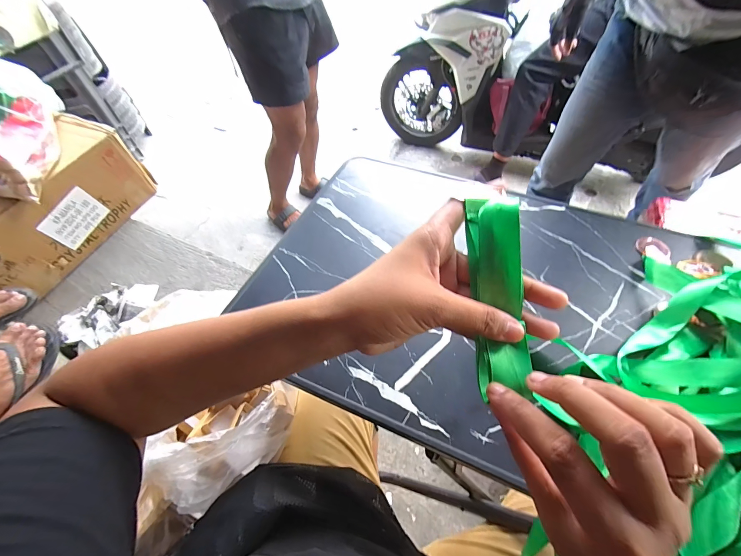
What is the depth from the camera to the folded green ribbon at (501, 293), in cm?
21.0
